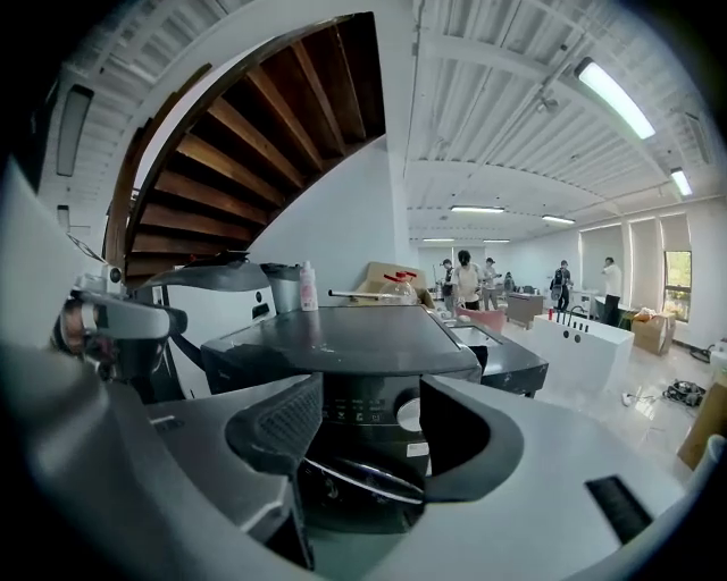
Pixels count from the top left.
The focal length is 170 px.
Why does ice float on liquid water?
Ice floats because it is less dense than liquid water.

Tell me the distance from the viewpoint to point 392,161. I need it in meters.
~1.64 m

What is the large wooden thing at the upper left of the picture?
It is a curved wooden staircase seen from below.

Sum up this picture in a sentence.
A wide-angle view from a gripper shows a dark-topped table in a bright white room, with a wooden staircase on the left and several people in the background.

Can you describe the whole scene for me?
The camera looks out past the gripper's jaws into a large white room with ceiling lights and windows on the right. A dark surface in front has a bottle standing near its back edge, and a curved wooden staircase rises on the left. Several people are standing farther back, near white furniture and cardboard boxes.

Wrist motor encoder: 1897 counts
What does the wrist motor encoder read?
1897 counts

